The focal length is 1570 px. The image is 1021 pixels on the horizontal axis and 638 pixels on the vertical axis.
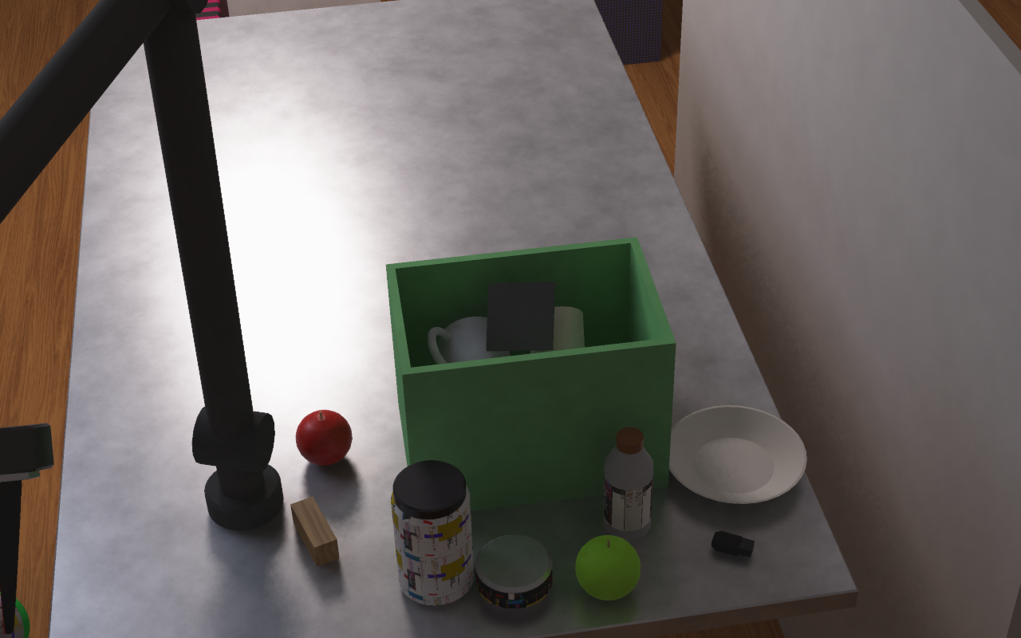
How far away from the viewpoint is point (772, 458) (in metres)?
1.880

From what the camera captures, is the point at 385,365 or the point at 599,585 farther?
the point at 385,365

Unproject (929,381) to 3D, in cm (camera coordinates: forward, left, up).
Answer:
(194.3, -51.7, -7.7)

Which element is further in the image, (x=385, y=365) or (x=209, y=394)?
(x=385, y=365)

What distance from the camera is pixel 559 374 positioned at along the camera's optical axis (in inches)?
67.66

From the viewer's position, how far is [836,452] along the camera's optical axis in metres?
2.346

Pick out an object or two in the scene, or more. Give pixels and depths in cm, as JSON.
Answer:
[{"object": "plate", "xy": [736, 454], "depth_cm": 188.7}, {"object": "plug", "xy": [732, 544], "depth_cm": 175.8}]

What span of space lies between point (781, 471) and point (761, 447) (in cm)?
4.9

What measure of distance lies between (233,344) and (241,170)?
776mm

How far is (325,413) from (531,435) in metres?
0.267

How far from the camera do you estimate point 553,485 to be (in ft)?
5.983

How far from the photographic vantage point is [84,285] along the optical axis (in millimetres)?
2183

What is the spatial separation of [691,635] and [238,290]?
3.597ft

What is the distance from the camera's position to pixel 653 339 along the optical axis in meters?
1.786

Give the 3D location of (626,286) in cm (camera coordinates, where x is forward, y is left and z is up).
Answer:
(190.1, -14.0, 3.9)

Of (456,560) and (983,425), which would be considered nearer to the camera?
(456,560)

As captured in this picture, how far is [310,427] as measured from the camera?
6.103 feet

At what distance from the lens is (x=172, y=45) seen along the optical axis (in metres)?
1.458
